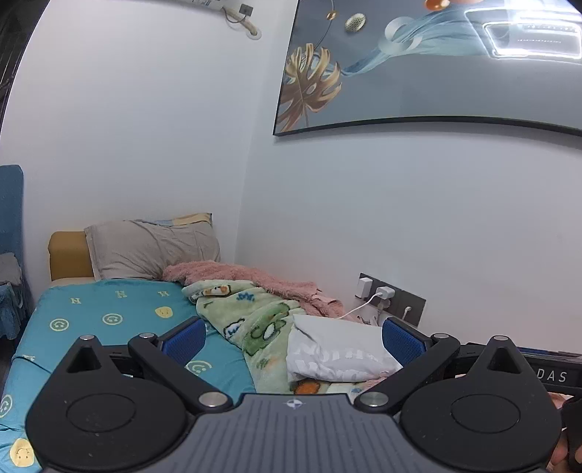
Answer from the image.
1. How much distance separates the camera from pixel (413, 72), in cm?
67.9
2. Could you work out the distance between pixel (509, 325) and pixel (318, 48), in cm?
129.7
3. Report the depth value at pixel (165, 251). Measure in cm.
123.0
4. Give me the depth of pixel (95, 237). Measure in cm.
107.4
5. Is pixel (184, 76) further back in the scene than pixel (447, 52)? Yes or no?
yes
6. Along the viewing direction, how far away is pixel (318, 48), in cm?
106.3
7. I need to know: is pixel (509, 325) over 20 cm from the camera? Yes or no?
yes
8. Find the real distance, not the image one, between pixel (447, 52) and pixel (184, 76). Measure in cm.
133.1
